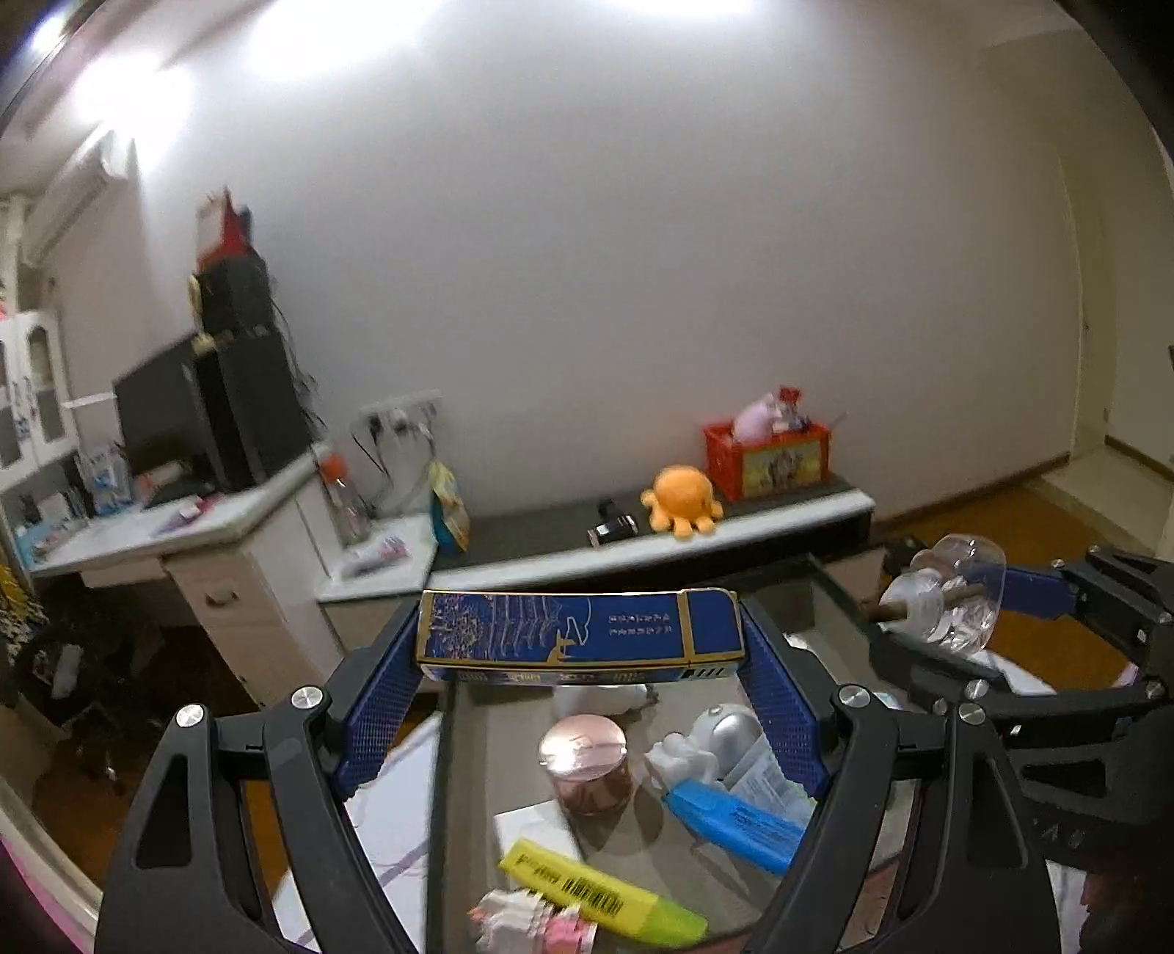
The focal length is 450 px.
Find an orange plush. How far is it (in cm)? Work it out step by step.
Location: (679, 503)
Endpoints: (668, 466), (693, 536)
Size in pixels = sqrt((693 - 668)^2 + (536 - 466)^2) = 74 px
Real size ≈ 17.8 cm
Distance from the camera = focal length * real size / size in pixels = 450 * 17.8 / 74 = 108.2 cm
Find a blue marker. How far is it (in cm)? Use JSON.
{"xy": [734, 815], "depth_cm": 15.0}
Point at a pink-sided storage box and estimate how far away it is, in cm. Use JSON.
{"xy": [441, 808], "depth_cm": 18.2}
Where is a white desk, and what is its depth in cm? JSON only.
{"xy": [221, 535], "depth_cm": 71.0}
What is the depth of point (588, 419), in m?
1.259
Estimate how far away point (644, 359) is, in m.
1.210
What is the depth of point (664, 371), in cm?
122.9
